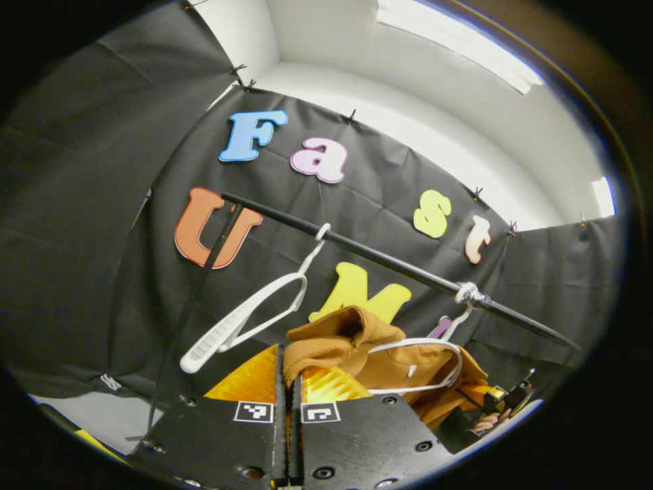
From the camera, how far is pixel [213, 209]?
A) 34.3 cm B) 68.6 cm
B)
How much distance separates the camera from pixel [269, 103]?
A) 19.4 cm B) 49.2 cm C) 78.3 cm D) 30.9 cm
C)
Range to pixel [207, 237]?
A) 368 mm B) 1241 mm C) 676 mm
C)
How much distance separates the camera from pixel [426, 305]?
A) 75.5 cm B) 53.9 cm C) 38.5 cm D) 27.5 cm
A)
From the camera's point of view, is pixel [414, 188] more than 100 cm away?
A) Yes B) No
B)
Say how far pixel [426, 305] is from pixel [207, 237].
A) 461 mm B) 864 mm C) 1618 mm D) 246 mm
B)
